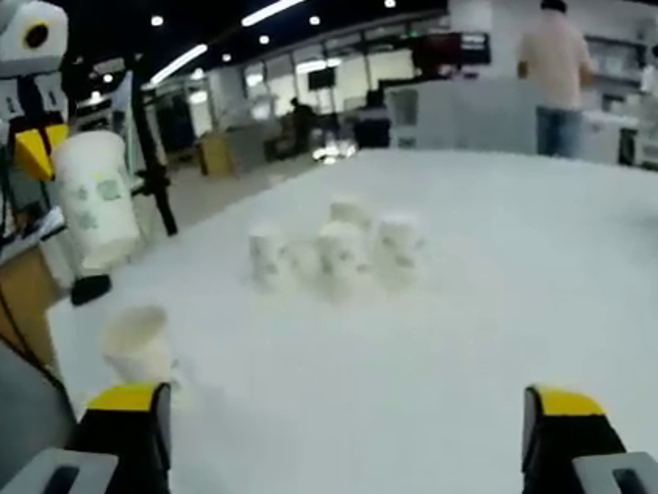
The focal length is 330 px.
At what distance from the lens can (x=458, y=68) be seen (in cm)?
255.8

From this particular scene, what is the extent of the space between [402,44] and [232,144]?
328.4cm

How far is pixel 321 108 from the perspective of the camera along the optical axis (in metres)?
5.300

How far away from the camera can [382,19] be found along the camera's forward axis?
4.695m

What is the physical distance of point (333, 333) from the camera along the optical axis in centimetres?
33.9

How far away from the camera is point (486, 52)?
2429 mm

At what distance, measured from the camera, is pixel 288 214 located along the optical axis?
710 mm

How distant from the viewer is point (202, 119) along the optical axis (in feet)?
17.137

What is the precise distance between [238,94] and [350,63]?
2076 millimetres

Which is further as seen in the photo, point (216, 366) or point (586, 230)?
point (586, 230)

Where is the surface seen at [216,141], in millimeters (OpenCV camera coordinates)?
(-1779, -1650, 4838)

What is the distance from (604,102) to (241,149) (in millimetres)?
5456

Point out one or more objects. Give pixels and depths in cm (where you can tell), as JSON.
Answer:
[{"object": "single cup", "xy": [141, 343]}, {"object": "white table", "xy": [577, 316], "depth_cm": 27.4}]

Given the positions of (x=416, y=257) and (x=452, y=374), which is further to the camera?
(x=416, y=257)

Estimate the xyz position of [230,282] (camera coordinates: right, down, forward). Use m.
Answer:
(-0.147, 0.053, 0.480)

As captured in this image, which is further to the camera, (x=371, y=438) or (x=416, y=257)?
(x=416, y=257)

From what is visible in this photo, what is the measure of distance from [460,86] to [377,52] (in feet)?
15.883

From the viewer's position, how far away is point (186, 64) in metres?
4.896
